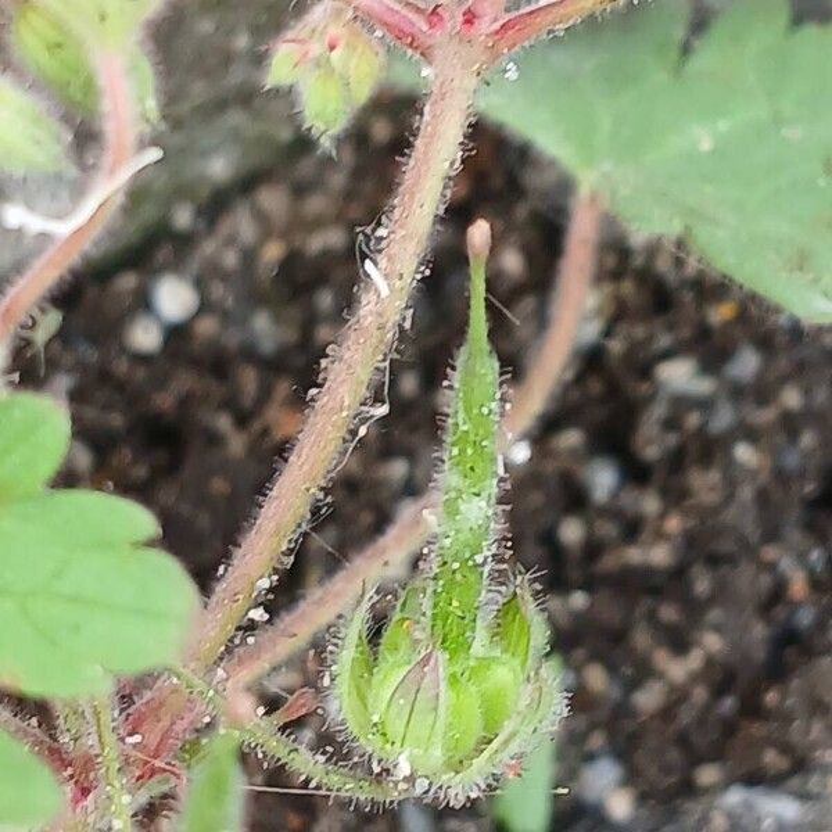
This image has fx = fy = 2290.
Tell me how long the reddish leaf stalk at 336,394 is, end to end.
Maybe 30 millimetres.
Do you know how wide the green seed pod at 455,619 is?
7 millimetres or so.
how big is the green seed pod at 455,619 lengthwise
That's around 20 millimetres.
